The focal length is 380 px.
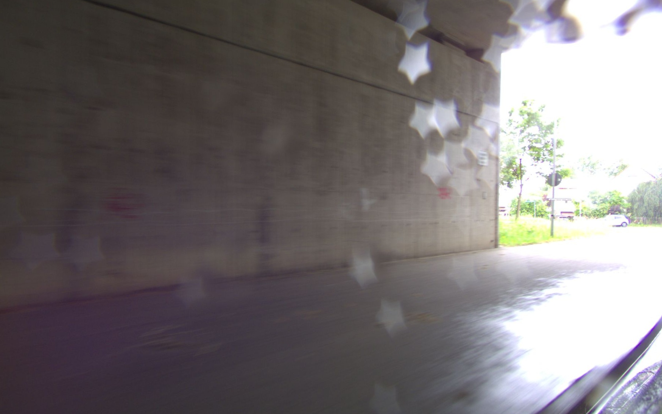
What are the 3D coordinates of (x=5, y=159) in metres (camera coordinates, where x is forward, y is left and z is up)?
(4.42, 3.88, 0.54)

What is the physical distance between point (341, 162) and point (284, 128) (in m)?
1.53

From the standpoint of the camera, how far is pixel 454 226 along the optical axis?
1068 centimetres

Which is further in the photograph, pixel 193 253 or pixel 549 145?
pixel 549 145

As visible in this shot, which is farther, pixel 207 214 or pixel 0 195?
pixel 207 214

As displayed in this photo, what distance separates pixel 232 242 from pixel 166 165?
1591 mm

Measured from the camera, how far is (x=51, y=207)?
4713mm

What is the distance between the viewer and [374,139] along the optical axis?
8.50m

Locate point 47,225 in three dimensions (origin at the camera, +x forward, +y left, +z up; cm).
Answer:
(469, 358, -22)

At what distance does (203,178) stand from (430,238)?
6.24m

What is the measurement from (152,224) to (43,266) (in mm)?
1373

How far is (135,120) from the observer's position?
17.4ft

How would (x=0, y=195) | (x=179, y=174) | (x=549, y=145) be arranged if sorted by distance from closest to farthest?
(x=0, y=195), (x=179, y=174), (x=549, y=145)

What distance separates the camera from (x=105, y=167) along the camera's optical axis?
509cm

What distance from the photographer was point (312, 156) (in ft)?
24.2

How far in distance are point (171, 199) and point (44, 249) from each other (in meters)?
1.67

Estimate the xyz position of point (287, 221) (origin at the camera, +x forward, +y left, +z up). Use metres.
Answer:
(7.04, 0.82, -0.25)

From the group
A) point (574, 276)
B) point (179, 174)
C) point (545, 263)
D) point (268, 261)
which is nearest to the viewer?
point (179, 174)

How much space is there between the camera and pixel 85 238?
4.96m

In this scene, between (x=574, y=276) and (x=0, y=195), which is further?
(x=574, y=276)

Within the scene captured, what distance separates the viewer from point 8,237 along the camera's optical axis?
14.6 feet

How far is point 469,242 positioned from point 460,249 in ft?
1.68

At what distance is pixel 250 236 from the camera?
6535 millimetres
